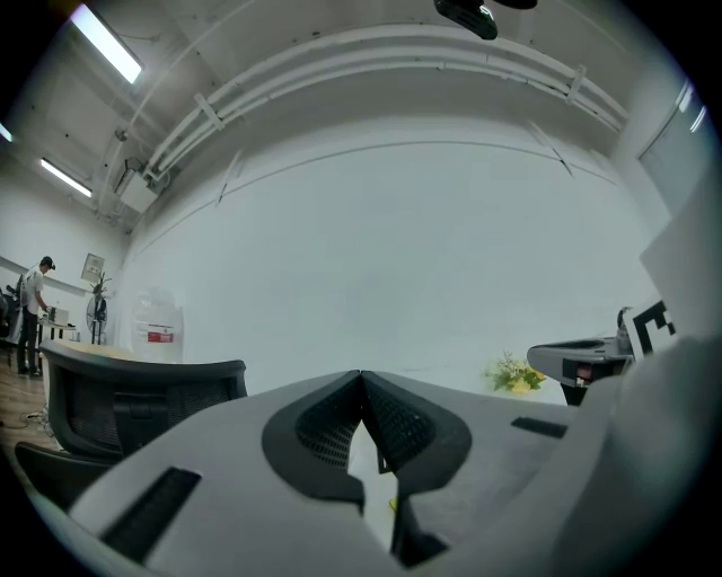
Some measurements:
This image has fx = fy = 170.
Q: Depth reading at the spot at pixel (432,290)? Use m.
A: 0.548 metres
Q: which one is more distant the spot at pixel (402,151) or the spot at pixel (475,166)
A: The spot at pixel (402,151)
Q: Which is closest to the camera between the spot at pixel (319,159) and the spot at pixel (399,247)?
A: The spot at pixel (399,247)
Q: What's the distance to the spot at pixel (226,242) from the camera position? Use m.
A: 0.845 metres
